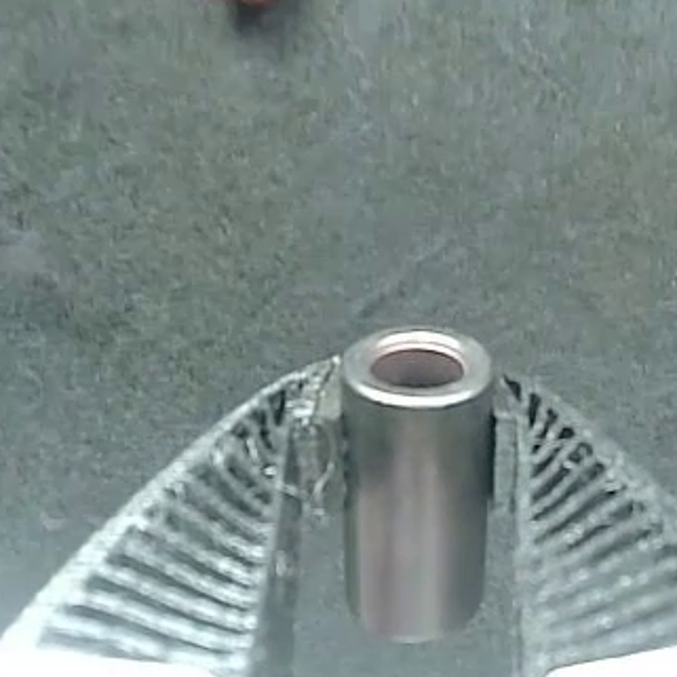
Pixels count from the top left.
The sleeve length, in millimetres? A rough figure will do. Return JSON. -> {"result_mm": 41}
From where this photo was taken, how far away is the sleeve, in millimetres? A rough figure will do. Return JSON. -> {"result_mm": 120}
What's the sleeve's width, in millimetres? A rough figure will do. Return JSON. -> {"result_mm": 19}
